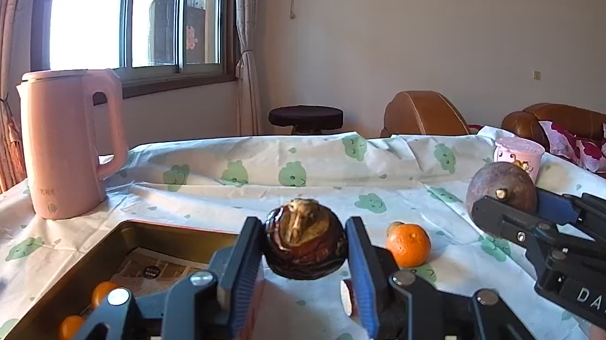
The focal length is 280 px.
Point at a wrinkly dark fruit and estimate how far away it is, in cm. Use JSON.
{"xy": [305, 244], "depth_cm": 10.5}
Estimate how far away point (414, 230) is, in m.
0.26
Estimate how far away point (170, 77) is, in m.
1.59
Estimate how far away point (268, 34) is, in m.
2.55
